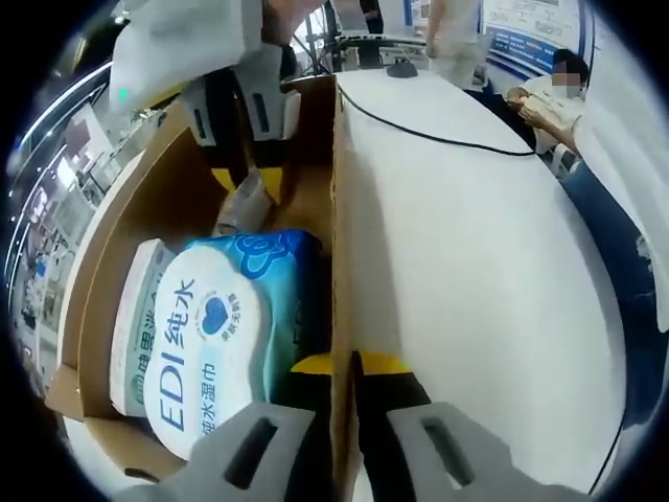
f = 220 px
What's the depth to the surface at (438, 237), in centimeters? Roughly 16.0 centimeters.
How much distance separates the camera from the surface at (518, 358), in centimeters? Its depth is about 10.4 centimeters.
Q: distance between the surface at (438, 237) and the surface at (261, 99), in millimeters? My estimate is 156 millimeters.
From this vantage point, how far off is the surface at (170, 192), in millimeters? It's 139 millimeters away.
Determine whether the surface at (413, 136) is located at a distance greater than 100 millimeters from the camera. Yes.
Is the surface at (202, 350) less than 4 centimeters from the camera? No.
